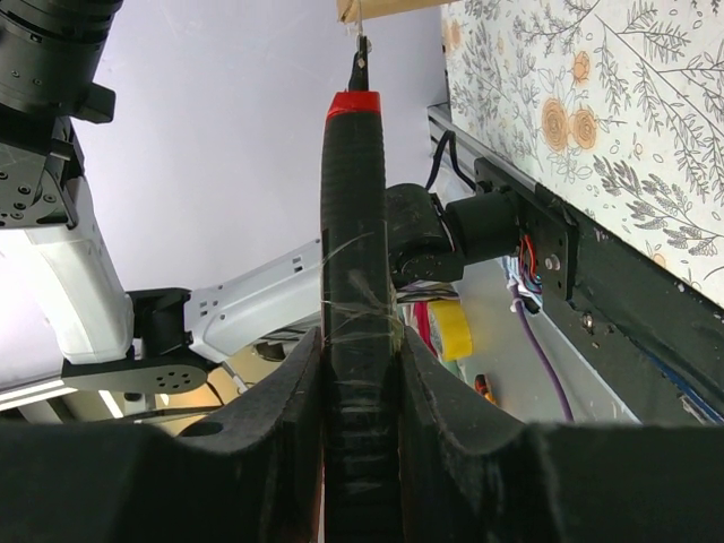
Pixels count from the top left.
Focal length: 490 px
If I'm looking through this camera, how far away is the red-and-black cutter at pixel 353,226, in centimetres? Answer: About 11.8 cm
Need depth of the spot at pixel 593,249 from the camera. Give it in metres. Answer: About 0.354 m
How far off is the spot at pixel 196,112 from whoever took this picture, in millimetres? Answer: About 667 mm
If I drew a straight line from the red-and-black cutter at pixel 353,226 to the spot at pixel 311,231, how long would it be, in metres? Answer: About 0.671 m
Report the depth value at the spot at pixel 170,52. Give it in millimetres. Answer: About 626 mm
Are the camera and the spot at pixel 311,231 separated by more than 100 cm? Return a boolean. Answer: False
